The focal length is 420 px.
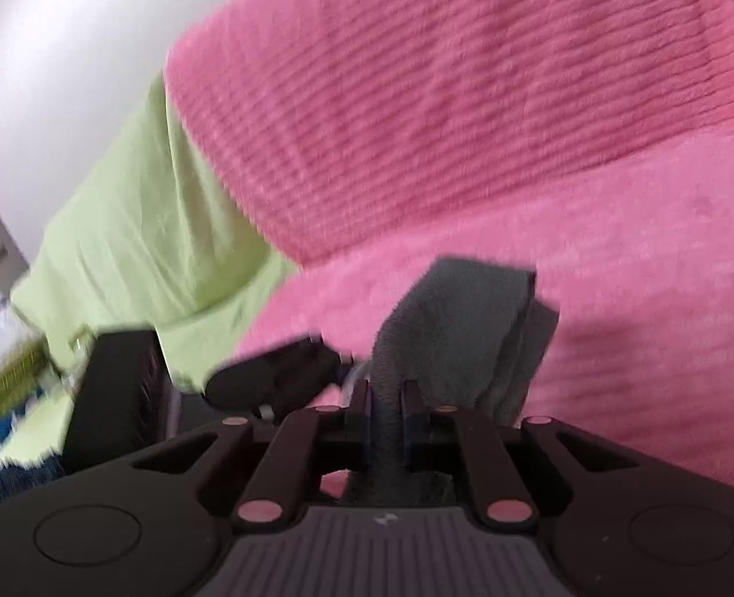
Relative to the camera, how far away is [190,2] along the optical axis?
0.674m

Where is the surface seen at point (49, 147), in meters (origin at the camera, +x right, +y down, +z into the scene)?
(-1.058, -0.484, 1.058)

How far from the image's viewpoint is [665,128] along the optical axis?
386 mm

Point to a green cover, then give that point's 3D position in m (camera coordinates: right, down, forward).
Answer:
[137, 241], at (-0.504, -0.120, 0.836)

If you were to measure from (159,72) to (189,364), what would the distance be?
0.521m

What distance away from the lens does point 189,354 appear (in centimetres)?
75.9

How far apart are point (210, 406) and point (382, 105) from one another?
40.4cm

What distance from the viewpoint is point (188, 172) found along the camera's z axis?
26.78 inches

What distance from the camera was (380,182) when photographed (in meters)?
0.551

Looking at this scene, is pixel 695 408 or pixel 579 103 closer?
pixel 695 408

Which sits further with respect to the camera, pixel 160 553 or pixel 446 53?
pixel 446 53

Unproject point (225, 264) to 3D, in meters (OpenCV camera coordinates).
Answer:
(-0.269, -0.063, 0.782)

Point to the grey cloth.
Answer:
(463, 321)

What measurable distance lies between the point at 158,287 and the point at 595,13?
3.124 ft

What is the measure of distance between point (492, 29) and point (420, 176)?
0.682 ft

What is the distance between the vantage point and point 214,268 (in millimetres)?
791

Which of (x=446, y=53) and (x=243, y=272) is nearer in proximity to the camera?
(x=446, y=53)

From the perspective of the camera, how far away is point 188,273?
82.2cm

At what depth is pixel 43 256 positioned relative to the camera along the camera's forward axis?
111.7 centimetres
